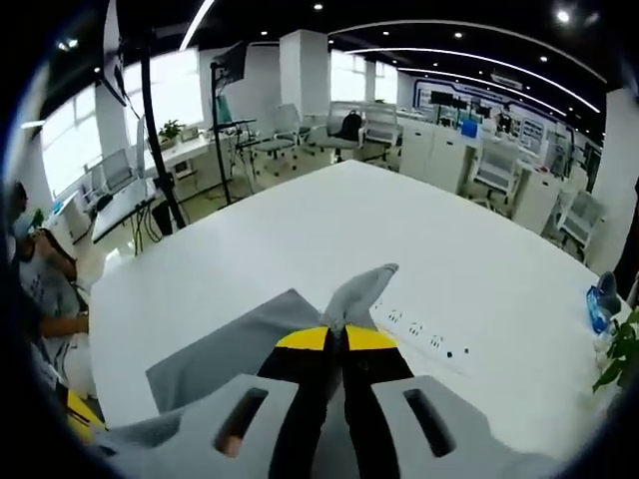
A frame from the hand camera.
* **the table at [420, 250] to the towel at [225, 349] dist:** 44 cm
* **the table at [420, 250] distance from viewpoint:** 45 cm
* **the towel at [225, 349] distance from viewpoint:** 26 cm
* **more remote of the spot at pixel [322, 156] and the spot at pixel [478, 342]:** the spot at pixel [322, 156]
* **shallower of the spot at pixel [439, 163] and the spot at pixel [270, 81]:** the spot at pixel [439, 163]
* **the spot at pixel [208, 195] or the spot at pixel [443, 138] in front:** the spot at pixel [443, 138]
